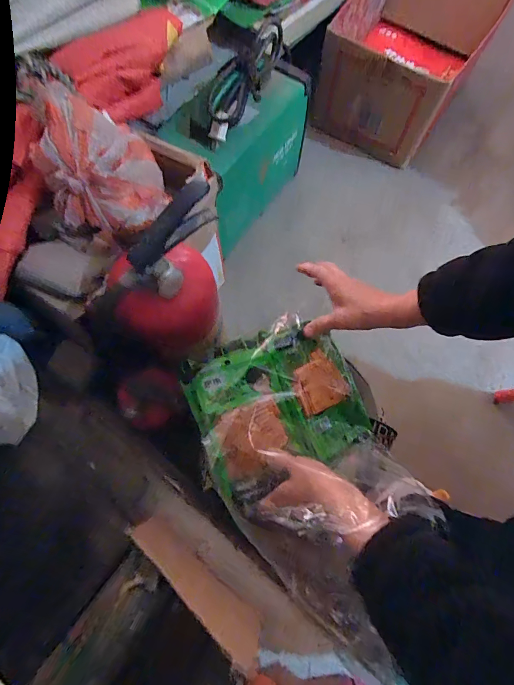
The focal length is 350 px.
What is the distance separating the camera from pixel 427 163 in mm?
980

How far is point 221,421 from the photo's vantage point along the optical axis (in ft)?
1.379

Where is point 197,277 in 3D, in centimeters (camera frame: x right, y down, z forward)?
(-7.5, -8.1, 43.8)

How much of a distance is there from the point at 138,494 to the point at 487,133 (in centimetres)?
138.4

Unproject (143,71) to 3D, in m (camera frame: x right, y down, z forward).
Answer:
(-0.166, -0.396, 0.506)

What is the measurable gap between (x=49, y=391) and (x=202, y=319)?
23.9 cm

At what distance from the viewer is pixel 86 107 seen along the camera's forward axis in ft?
1.320

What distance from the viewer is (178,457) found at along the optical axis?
1.805 feet

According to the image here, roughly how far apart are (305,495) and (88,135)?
1.503ft

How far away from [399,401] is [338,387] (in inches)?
12.46

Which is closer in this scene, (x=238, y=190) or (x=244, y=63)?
(x=244, y=63)

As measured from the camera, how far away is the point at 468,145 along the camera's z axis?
103.3cm

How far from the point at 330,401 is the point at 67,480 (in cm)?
35.2

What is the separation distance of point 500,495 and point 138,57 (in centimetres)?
93.0

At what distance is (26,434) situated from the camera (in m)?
0.444

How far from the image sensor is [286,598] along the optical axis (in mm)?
479

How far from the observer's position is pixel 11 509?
15.98 inches

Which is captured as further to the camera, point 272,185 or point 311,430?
point 272,185

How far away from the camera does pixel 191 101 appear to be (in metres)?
0.663

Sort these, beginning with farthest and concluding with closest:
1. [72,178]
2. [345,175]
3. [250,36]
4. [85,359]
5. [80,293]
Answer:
[345,175]
[250,36]
[85,359]
[80,293]
[72,178]

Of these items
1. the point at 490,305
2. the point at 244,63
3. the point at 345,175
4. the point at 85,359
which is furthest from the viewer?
the point at 345,175

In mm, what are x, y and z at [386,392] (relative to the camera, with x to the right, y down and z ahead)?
(273, 106, 728)

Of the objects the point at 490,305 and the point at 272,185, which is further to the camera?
the point at 272,185
